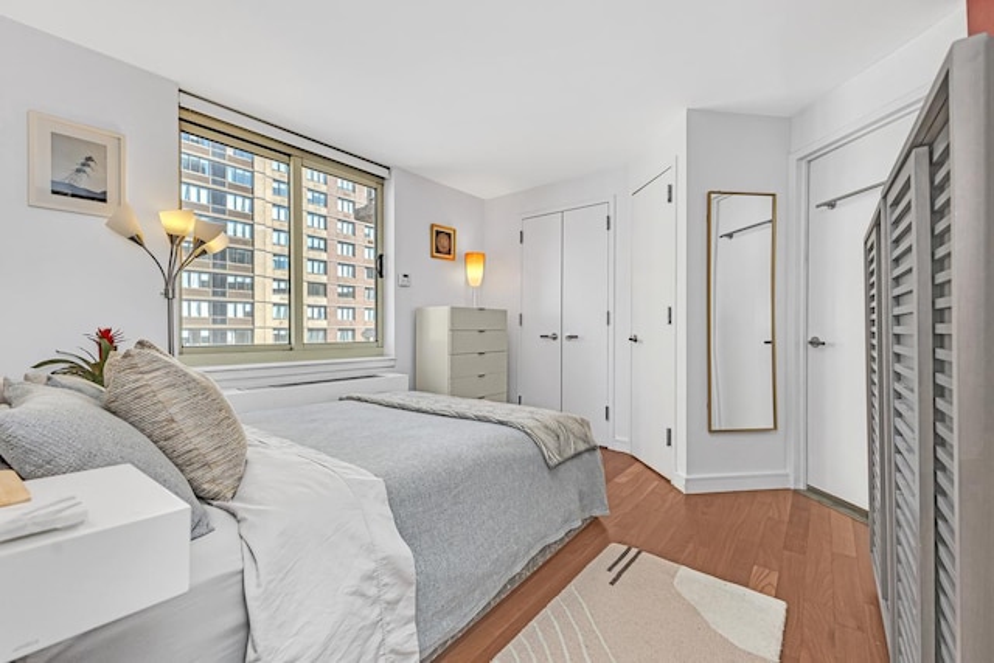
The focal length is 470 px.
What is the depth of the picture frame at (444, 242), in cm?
423.0
